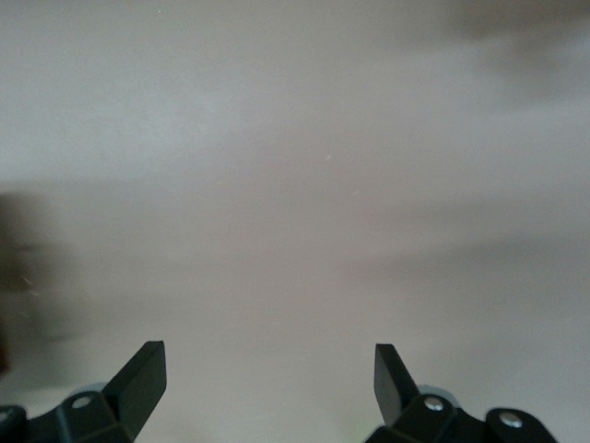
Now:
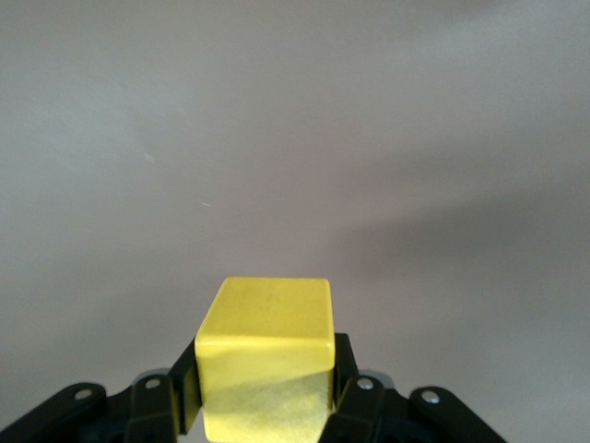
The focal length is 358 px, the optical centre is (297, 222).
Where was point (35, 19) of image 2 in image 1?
[282, 61]
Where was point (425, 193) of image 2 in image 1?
[497, 204]
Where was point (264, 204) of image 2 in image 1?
[392, 194]
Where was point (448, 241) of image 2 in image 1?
[507, 239]
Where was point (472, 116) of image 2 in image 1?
[537, 160]
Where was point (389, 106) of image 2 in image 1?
[485, 145]
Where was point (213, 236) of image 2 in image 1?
[354, 209]
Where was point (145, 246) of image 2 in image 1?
[309, 208]
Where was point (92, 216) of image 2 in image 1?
[281, 183]
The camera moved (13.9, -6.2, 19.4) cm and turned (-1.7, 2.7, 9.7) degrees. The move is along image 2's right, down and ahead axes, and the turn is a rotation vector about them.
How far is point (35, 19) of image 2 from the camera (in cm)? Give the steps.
In image 1: (282, 61)
Lens distortion: small
Without the rotation = (282, 61) rotated by (1.7, -2.7, -9.7) degrees = (236, 54)
Parallax in x = 236 - 35 = 201 px
Pixels from centre = 236 - 297 = -61 px
Depth = (focal length · move right - pixels from centre · move ahead) / parallax = (358 · 13.9 - (-61) · 19.4) / 201 = (4976.2 - (-1183.4)) / 201 = 6159.6 / 201 = 30.6 cm
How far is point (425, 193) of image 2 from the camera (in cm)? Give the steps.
In image 1: (497, 204)
Lens distortion: small
Without the rotation = (497, 204) rotated by (1.7, -2.7, -9.7) degrees = (470, 163)
Parallax in x = 470 - 425 = 45 px
Pixels from centre = 470 - 297 = 173 px
Depth = (focal length · move right - pixels from centre · move ahead) / parallax = (358 · 13.9 - 173 · 19.4) / 45 = (4976.2 - 3356.2) / 45 = 1620 / 45 = 36.0 cm
